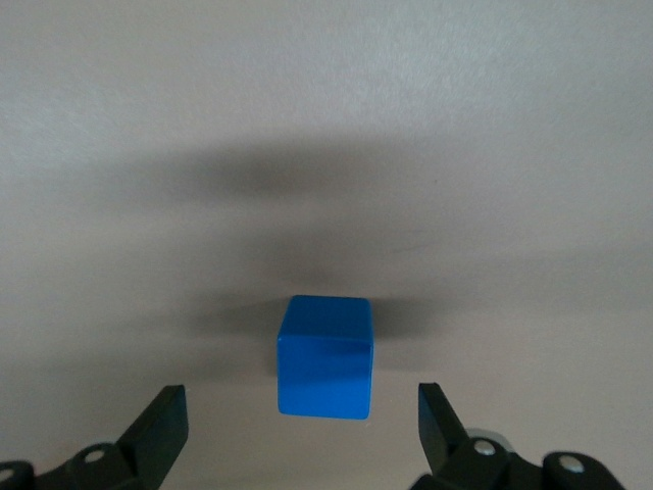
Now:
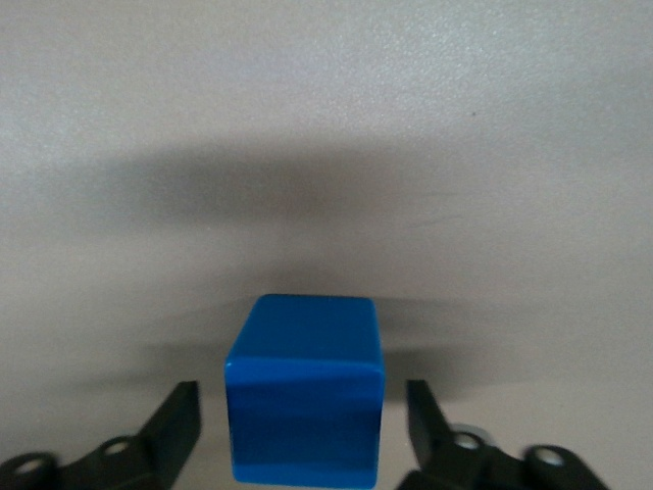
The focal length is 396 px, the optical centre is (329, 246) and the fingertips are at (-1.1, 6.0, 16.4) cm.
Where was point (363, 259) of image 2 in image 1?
[363, 272]
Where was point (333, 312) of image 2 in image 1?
[341, 307]
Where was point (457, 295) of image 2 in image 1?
[428, 296]
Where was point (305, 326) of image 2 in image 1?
[324, 316]
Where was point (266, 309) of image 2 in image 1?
[298, 305]
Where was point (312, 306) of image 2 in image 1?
[328, 303]
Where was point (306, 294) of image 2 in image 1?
[323, 295]
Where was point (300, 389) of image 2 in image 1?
[322, 354]
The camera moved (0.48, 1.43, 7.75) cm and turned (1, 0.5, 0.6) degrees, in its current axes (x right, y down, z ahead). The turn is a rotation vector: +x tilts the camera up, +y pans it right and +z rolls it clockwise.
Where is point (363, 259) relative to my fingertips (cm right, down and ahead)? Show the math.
In image 1: (363, 272)
Lens distortion: small
Without the rotation = (363, 272) rotated by (-1, -0.5, -0.6) degrees = (360, 279)
Parallax in y = 279 - 259 = 20 px
Pixels from centre = 279 - 246 = 33 px
Depth = (focal length × move down - pixels from centre × move ahead) / parallax = (396 × 1.43 - 33 × 7.75) / 20 = (566.28 - 255.75) / 20 = 310.53 / 20 = 15.5 cm
Right of the camera = (x - centre x) × depth / focal length = (363 - 329) × 15.5 / 396 = 1.3 cm
Down from the camera = (y - centre y) × depth / focal length = (259 - 246) × 15.5 / 396 = 0.5 cm
From the fingertips = (right, down, depth) - fingertips = (1.3, 0.5, 15.5) - (-1.1, 6.0, 16.4) = (2.4, -5.5, -0.9) cm
Between the fingers? no
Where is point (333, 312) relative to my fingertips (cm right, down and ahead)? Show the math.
In image 1: (341, 307)
Lens distortion: small
Without the rotation = (341, 307) rotated by (-1, -0.5, -0.6) degrees = (338, 314)
Parallax in x = 338 - 333 = 5 px, too small to triangulate
Depth ≈ 15.6 cm
Right of the camera = (x - centre x) × depth / focal length = (333 - 329) × 15.6 / 396 = 0.2 cm
Down from the camera = (y - centre y) × depth / focal length = (312 - 246) × 15.6 / 396 = 2.6 cm
From the fingertips = (right, down, depth) - fingertips = (0.2, 2.6, 15.6) - (-1.1, 6.0, 16.4) = (1.3, -3.4, -0.8) cm
Between the fingers? no
